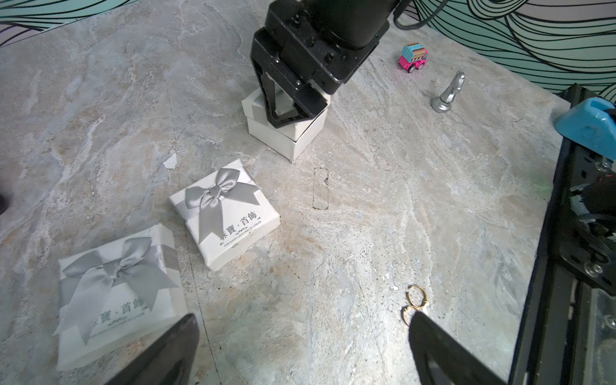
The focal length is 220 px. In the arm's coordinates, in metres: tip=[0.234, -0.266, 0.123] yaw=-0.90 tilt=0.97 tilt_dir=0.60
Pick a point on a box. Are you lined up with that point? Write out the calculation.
Box: pixel (229, 215)
Where the gripper would land if it went straight down: (292, 319)
Error right in the image ≈ -0.060 m
Error up in the image ≈ 0.077 m
Image right, in the arm's axes = (cos(yaw), sin(yaw)) = (cos(-0.90), sin(-0.90)) = (0.622, -0.783)
Image up, in the arm's axes = (-sin(yaw), cos(yaw)) = (0.783, 0.622)
Move = error right × image right + error up × image up = -0.060 × (0.622, -0.783) + 0.077 × (0.783, 0.622) = (0.023, 0.095) m
New position = tip + move = (0.234, -0.266) + (0.023, 0.095) = (0.257, -0.171) m
Distance to move = √(0.023² + 0.095²) = 0.098 m
Lined up (within 0.02 m)? 0.098 ≥ 0.02, so no
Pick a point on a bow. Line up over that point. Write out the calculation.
Bow: pixel (97, 274)
Where the gripper would land if it went straight down: (292, 319)
Error right in the image ≈ -0.148 m
Error up in the image ≈ 0.028 m
Image right, in the arm's axes = (cos(yaw), sin(yaw)) = (cos(-0.90), sin(-0.90)) = (0.622, -0.783)
Image up, in the arm's axes = (-sin(yaw), cos(yaw)) = (0.783, 0.622)
Move = error right × image right + error up × image up = -0.148 × (0.622, -0.783) + 0.028 × (0.783, 0.622) = (-0.070, 0.133) m
New position = tip + move = (0.234, -0.266) + (-0.070, 0.133) = (0.164, -0.133) m
Distance to move = √((-0.070)² + 0.133²) = 0.150 m
Lined up before moving (within 0.02 m)? 0.150 ≥ 0.02, so no
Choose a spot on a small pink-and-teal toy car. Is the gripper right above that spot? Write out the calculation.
Small pink-and-teal toy car: pixel (414, 56)
Where the gripper would land if it went straight down: (292, 319)
Error right in the image ≈ 0.196 m
Error up in the image ≈ 0.364 m
Image right, in the arm's axes = (cos(yaw), sin(yaw)) = (cos(-0.90), sin(-0.90)) = (0.622, -0.783)
Image up, in the arm's axes = (-sin(yaw), cos(yaw)) = (0.783, 0.622)
Move = error right × image right + error up × image up = 0.196 × (0.622, -0.783) + 0.364 × (0.783, 0.622) = (0.407, 0.073) m
New position = tip + move = (0.234, -0.266) + (0.407, 0.073) = (0.641, -0.193) m
Distance to move = √(0.407² + 0.073²) = 0.413 m
Lined up (within 0.02 m)? 0.413 ≥ 0.02, so no
